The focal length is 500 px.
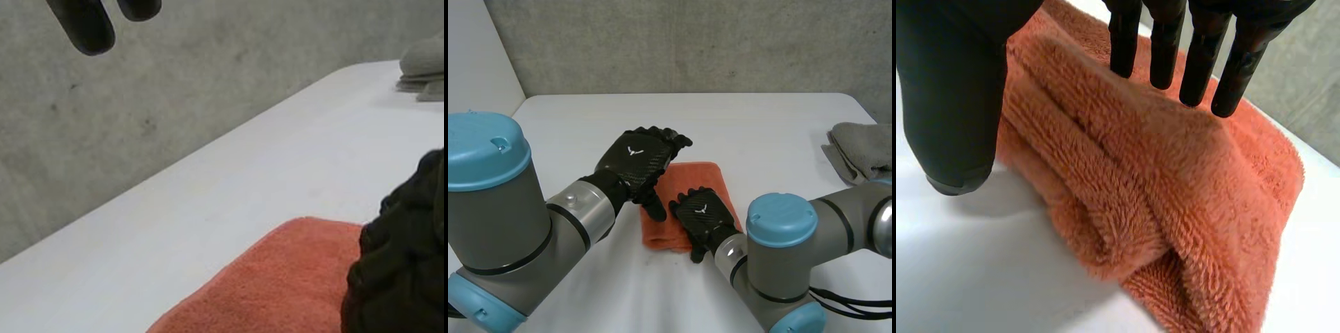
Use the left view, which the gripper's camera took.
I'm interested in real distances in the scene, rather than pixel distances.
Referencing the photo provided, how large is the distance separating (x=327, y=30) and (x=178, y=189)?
1.626 ft

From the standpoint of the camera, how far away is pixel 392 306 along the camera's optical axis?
181 millimetres

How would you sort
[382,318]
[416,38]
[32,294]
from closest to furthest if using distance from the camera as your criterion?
1. [382,318]
2. [32,294]
3. [416,38]

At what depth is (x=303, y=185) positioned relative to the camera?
0.527m

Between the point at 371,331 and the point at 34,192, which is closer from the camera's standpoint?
the point at 371,331

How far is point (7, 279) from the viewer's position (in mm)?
624

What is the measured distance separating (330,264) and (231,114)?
0.582 m

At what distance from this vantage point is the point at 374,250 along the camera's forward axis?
0.205 meters

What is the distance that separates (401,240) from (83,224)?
0.579 meters

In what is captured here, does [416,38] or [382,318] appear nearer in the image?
[382,318]

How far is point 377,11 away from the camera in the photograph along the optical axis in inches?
41.15

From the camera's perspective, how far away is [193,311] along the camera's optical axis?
11.39 inches

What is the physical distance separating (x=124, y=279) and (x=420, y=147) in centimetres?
32.4

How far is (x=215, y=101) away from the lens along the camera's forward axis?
84.5 cm

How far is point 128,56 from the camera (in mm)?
760

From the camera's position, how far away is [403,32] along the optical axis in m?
1.099

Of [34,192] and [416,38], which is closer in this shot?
[34,192]

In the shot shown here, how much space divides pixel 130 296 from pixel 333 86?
1.832 feet

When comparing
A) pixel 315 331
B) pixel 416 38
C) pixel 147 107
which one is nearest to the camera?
pixel 315 331

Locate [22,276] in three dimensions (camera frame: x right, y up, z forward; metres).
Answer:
(-0.228, -0.128, 0.611)

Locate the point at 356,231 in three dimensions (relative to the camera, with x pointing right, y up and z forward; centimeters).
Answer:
(9.3, -4.5, 33.4)

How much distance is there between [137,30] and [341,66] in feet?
1.430

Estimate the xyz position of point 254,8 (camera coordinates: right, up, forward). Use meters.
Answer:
(0.059, 0.277, 0.872)
